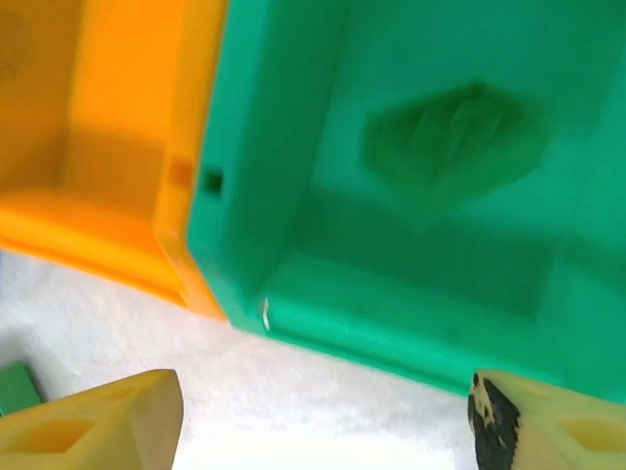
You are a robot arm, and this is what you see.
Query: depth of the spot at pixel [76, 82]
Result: 0.194 meters
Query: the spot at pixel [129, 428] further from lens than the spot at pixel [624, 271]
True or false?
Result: false
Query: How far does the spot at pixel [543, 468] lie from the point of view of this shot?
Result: 0.064 meters
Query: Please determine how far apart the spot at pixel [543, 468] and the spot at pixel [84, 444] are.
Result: 0.069 meters
